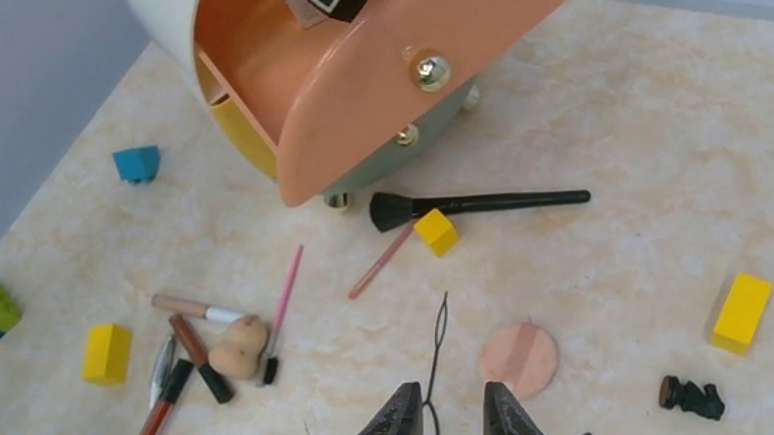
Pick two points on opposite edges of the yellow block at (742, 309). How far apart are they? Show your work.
Real size ≈ 5.5 cm
Endpoints: (726, 348), (756, 277)
Size in the image = √((756 − 726)² + (348 − 277)²) = 77 px
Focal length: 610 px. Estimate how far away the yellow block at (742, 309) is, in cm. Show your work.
Distance = focal length × real size / size in the image = 610 × 5.5 / 77 = 43.6 cm
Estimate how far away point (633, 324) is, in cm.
46.0
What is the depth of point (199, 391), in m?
0.522
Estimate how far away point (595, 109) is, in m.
0.547
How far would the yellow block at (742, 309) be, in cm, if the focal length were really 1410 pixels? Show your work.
Distance = focal length × real size / size in the image = 1410 × 5.5 / 77 = 100.7 cm
